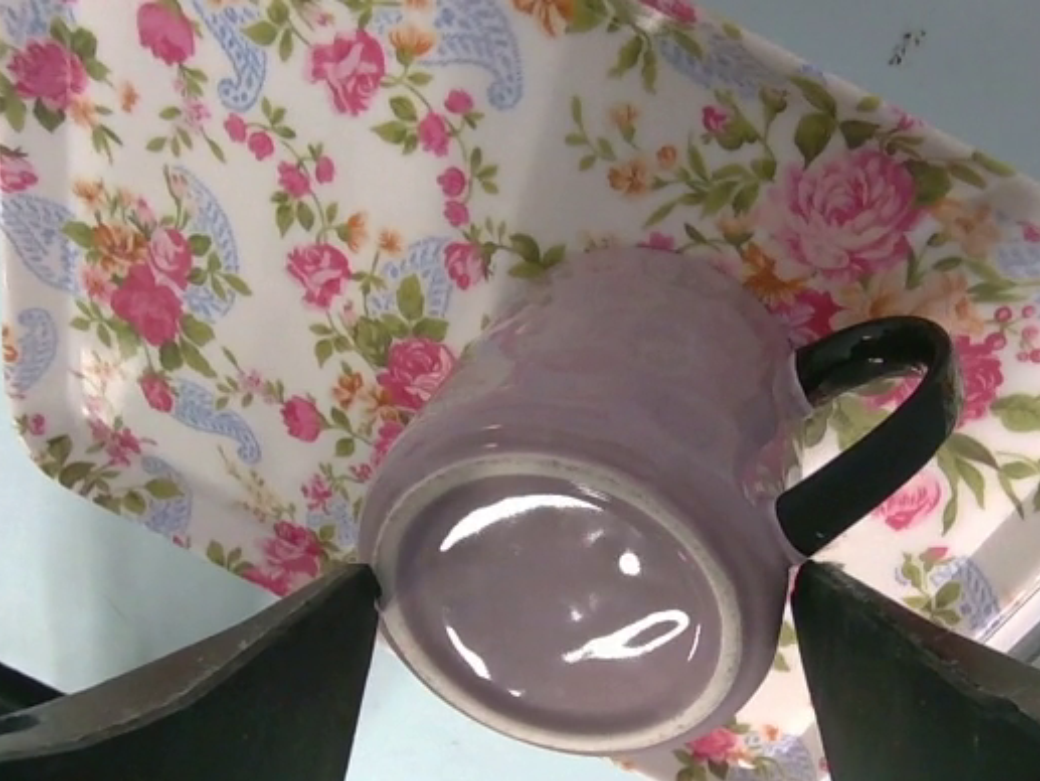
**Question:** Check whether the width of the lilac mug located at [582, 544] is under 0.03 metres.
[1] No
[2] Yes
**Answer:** [1]

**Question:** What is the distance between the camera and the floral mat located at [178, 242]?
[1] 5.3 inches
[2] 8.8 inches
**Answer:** [2]

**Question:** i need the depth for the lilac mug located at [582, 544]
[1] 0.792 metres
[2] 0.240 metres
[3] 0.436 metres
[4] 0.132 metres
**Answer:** [4]

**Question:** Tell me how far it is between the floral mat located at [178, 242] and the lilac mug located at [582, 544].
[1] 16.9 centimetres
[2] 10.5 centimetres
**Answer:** [1]

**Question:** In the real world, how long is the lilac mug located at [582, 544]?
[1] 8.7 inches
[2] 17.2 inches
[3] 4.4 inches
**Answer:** [3]

